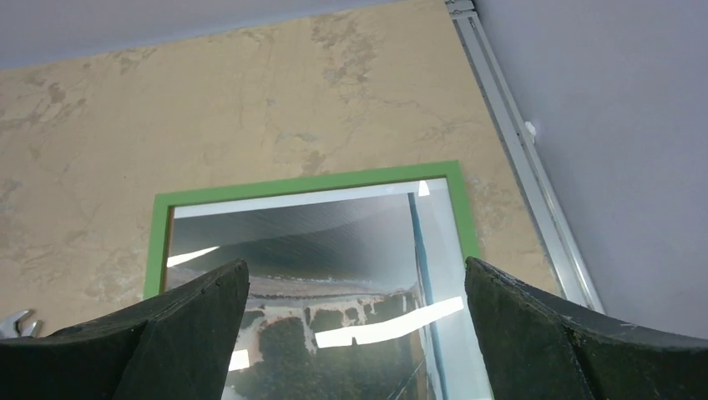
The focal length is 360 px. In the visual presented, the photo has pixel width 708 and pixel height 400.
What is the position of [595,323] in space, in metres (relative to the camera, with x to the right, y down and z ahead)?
(0.052, 0.026, 0.079)

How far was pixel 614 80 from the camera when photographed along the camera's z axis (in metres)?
0.405

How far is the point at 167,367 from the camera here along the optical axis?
84 millimetres

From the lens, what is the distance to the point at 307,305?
0.459m

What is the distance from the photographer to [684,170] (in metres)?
0.342

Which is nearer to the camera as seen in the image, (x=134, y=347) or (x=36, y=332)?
(x=134, y=347)

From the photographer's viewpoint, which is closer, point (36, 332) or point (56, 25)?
point (36, 332)

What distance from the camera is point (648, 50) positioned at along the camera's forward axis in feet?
1.165

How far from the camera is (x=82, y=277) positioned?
1.618ft

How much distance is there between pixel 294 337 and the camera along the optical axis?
0.445 m

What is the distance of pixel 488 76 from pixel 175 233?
1.796 ft

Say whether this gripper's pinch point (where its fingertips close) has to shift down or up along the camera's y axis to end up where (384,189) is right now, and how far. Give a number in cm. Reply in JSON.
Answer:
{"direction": "up", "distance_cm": 4.8}

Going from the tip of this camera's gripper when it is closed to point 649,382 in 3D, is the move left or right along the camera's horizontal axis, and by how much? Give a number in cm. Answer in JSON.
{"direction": "right", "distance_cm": 4.5}

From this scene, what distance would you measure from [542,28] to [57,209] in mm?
759

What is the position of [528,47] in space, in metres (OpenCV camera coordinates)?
(0.259, -0.245, 0.557)

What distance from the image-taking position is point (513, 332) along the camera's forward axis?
100 millimetres

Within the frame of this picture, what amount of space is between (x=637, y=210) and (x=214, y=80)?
2.093ft

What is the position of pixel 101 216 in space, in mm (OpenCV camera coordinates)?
(-381, 16, 526)

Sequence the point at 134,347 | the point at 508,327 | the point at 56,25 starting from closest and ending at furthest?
1. the point at 134,347
2. the point at 508,327
3. the point at 56,25

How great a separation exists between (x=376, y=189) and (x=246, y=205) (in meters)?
0.186

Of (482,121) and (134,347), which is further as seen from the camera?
(482,121)

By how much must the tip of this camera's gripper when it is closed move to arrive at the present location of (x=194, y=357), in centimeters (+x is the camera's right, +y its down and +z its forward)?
(-4.3, 1.5, -5.1)

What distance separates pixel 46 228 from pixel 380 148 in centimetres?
50.4

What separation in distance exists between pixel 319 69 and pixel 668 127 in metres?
0.479

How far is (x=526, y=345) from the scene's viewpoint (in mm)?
93

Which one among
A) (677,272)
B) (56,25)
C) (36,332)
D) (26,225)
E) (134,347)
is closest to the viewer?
(134,347)

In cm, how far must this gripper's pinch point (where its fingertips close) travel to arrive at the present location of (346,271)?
33.2
